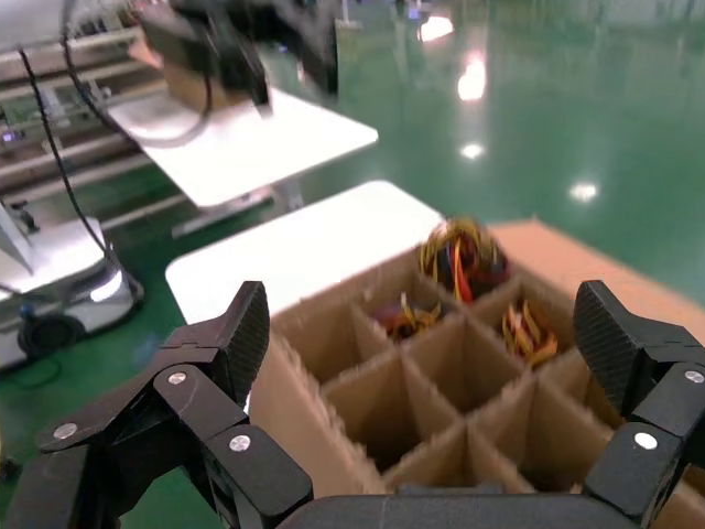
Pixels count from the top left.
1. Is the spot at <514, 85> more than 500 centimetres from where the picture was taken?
No
